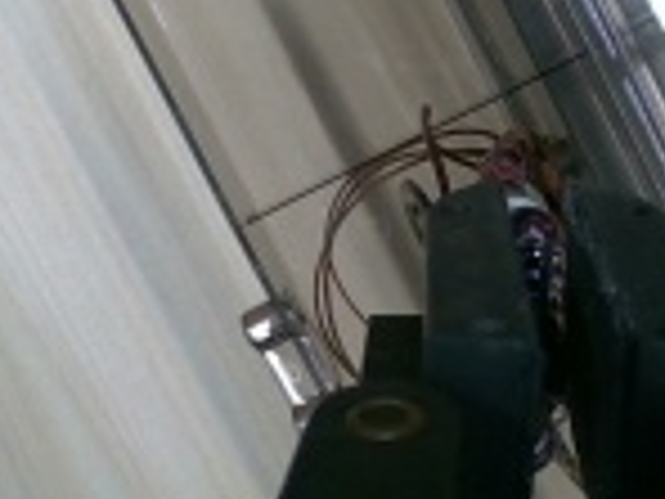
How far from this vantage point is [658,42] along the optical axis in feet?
0.643

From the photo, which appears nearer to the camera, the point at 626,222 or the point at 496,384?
the point at 496,384

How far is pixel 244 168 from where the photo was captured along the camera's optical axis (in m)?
0.306

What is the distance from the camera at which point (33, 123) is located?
0.304 metres

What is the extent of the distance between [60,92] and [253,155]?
6.0cm

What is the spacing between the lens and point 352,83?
11.89 inches

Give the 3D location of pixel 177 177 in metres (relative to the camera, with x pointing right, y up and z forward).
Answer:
(-0.046, 0.022, 0.306)

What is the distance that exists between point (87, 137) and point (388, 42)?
9.6 cm

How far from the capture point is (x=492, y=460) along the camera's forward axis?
0.081 meters

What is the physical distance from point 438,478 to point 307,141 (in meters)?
0.243

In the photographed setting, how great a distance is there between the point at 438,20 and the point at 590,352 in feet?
0.738

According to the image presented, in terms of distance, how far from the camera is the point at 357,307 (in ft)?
1.016

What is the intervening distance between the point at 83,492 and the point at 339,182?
4.89 inches

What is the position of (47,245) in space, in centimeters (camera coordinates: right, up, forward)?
(-8.5, 0.2, 30.8)

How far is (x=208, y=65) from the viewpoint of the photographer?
11.91 inches

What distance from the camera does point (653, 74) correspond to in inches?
7.74

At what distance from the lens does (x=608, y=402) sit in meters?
0.082

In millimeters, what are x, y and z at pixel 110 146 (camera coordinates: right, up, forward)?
(-66, 32, 305)
